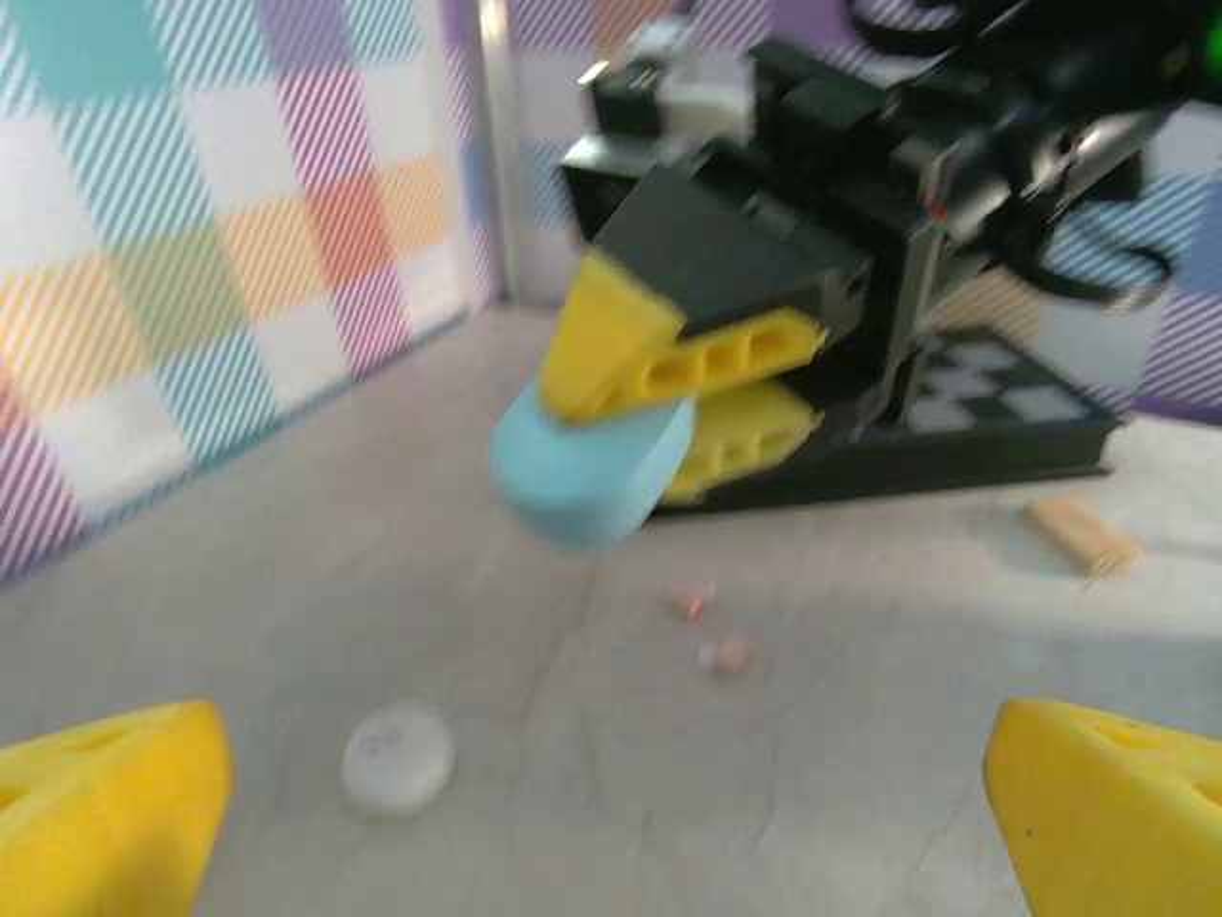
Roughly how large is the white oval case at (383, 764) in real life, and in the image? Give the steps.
Real size: about 4.9 cm
Endpoints: (341, 779), (454, 741)
Size in the image = sqrt((454 - 341)^2 + (779 - 741)^2) = 119 px
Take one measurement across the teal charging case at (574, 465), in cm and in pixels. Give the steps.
Real size: about 4.4 cm
Endpoints: (490, 457), (672, 475)
Size in the image = sqrt((672 - 490)^2 + (475 - 457)^2) = 183 px
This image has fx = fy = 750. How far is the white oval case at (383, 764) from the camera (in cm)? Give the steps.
Distance = focal length * real size / size in the image = 750 * 4.9 / 119 = 30.9 cm
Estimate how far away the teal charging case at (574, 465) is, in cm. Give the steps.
Distance = focal length * real size / size in the image = 750 * 4.4 / 183 = 18.0 cm
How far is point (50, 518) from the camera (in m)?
0.510
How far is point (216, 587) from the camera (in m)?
0.459
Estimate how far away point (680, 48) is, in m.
0.235
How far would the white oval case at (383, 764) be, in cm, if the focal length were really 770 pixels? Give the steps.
Distance = focal length * real size / size in the image = 770 * 4.9 / 119 = 31.7 cm
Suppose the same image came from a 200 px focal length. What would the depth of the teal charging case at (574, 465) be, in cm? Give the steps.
Distance = focal length * real size / size in the image = 200 * 4.4 / 183 = 4.8 cm
